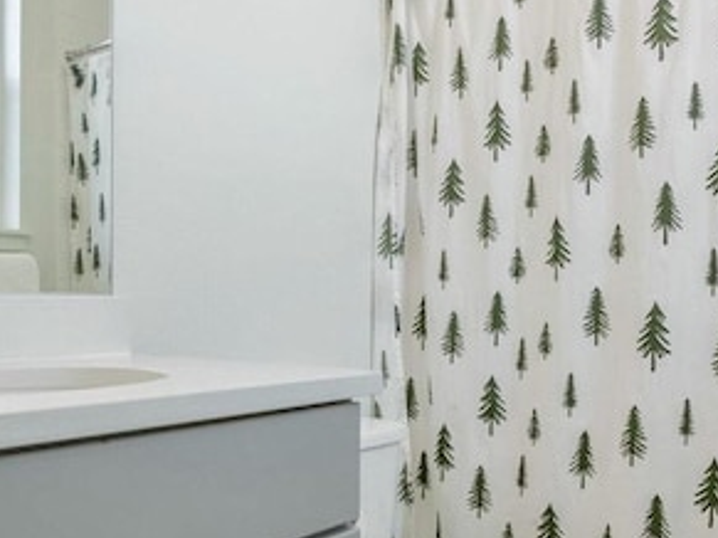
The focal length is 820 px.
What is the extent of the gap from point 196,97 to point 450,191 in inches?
23.5

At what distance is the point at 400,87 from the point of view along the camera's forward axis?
190 centimetres

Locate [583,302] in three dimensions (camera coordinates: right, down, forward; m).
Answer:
(0.44, 0.07, 1.63)

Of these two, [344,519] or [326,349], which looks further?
[326,349]

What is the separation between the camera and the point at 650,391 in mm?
1563

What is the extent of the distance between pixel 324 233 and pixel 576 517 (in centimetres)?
79

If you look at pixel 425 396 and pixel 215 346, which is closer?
pixel 215 346

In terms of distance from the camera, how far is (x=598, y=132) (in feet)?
5.38

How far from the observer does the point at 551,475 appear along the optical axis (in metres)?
1.66

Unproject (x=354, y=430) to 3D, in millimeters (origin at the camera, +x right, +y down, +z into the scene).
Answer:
(-7, 203, 1010)

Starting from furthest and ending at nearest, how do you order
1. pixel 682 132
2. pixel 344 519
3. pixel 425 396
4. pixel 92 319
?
pixel 425 396
pixel 682 132
pixel 92 319
pixel 344 519

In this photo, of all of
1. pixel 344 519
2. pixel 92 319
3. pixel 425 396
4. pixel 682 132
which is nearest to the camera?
pixel 344 519

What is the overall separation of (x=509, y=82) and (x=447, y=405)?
2.29 feet

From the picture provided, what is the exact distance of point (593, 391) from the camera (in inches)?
63.8

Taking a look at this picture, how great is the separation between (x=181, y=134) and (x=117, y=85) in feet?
0.47

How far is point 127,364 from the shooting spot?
1.22 meters

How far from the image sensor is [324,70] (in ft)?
5.92

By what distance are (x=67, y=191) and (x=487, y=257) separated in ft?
2.84

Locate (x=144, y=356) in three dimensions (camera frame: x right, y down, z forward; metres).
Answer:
(-0.36, 0.15, 1.35)

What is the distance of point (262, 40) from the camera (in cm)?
165

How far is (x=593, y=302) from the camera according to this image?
63.9 inches

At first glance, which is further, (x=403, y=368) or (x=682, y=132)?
(x=403, y=368)

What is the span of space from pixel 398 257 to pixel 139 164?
70cm
